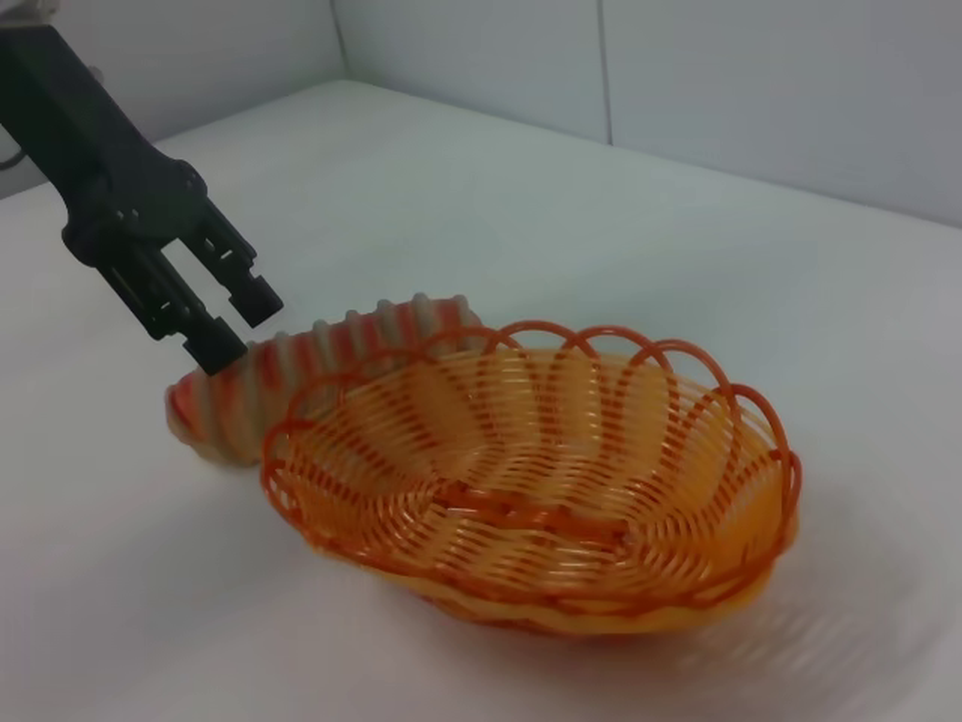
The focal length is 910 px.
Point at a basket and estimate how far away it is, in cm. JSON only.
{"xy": [528, 480], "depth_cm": 35.8}
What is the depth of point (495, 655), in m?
0.302
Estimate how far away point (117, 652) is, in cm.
33.1
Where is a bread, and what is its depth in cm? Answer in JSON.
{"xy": [307, 367], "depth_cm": 40.7}
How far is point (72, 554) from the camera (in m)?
0.382
